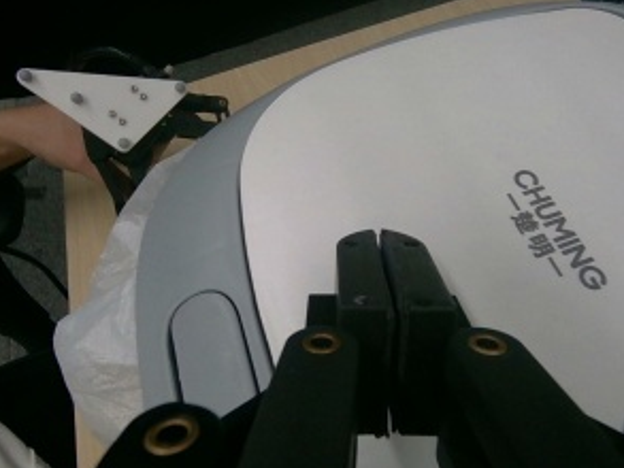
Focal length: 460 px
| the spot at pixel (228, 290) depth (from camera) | 0.127 meters |
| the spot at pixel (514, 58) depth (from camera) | 0.148 meters |
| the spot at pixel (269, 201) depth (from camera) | 0.137 meters |
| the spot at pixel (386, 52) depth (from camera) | 0.159 meters |
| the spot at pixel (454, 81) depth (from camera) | 0.149 meters |
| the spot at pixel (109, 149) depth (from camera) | 0.337 meters |
